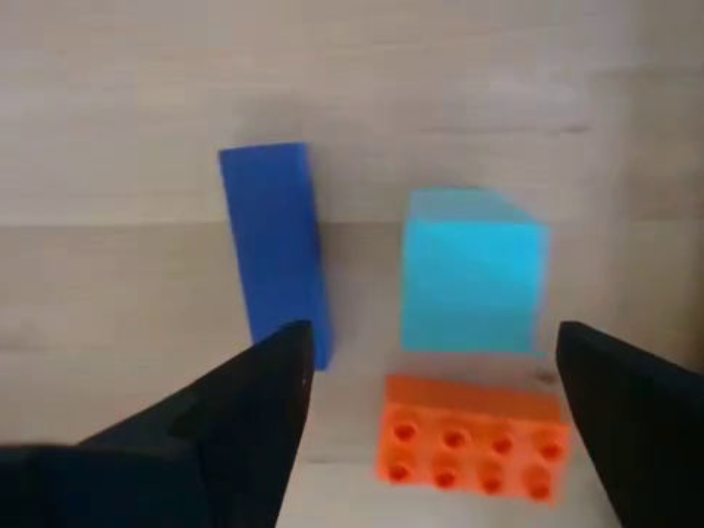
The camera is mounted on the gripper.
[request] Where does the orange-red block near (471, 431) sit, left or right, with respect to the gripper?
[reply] Right.
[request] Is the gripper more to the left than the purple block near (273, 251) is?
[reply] No.
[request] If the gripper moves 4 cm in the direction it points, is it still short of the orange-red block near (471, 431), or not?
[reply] No.
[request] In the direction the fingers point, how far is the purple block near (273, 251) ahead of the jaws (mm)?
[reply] 37 mm.
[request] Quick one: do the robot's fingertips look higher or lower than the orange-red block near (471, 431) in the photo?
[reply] Higher.
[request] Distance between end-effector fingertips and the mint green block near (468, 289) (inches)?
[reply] 0.5 in.
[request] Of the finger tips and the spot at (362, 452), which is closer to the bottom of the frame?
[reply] The spot at (362, 452).
